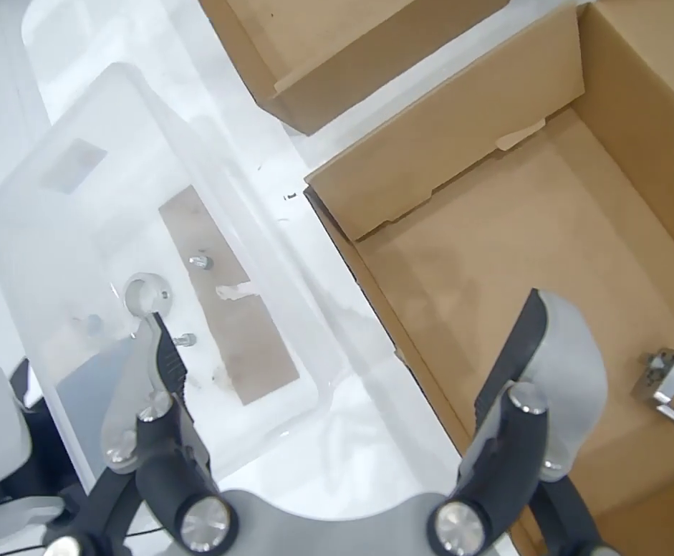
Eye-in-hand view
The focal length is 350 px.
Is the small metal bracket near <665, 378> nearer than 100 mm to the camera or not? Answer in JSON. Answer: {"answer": false}
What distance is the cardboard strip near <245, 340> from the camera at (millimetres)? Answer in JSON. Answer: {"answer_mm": 309}
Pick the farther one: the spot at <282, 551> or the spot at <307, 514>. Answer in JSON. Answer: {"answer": "spot at <307, 514>"}
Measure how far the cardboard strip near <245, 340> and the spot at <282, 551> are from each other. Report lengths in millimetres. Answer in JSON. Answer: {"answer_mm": 267}
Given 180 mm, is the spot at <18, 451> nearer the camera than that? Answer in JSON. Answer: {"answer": false}
